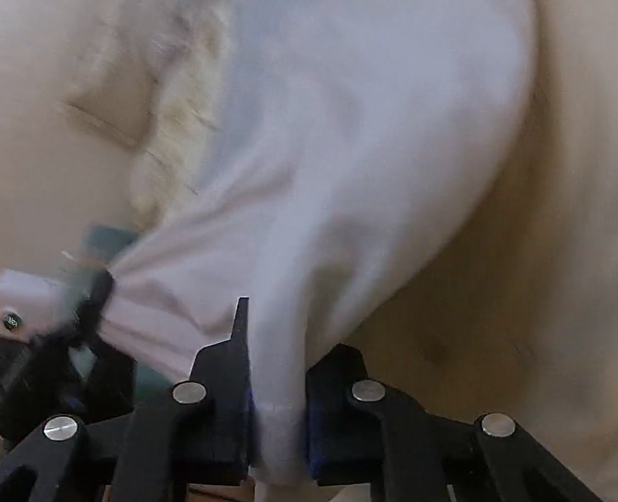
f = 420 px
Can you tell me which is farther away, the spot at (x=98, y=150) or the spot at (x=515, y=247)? The spot at (x=98, y=150).
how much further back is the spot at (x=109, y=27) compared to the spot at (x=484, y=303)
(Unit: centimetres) Approx. 104.9 cm.
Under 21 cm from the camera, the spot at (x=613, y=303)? Yes.
